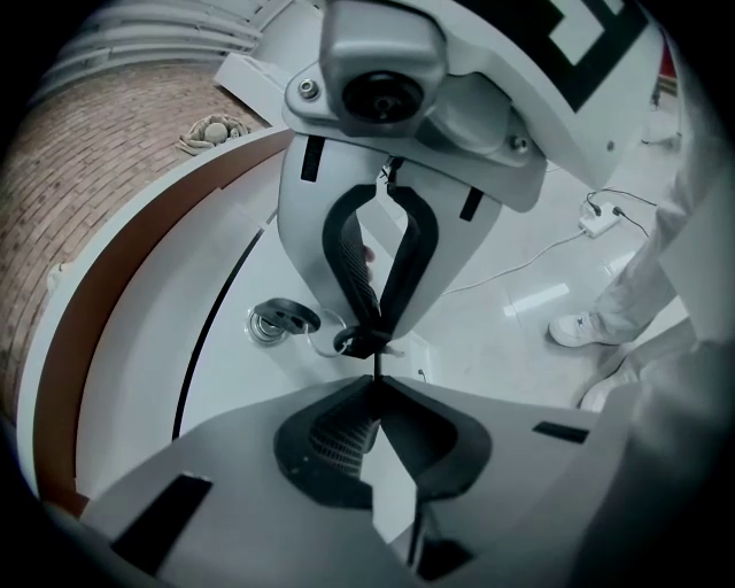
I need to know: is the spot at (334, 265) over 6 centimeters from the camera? yes
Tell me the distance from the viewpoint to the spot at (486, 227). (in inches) 3.4 inches
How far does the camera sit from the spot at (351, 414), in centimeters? 6.3 centimeters
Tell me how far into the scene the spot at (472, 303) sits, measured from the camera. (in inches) 23.1 inches
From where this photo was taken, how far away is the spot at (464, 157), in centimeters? 6.1 centimeters
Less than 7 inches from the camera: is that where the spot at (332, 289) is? yes
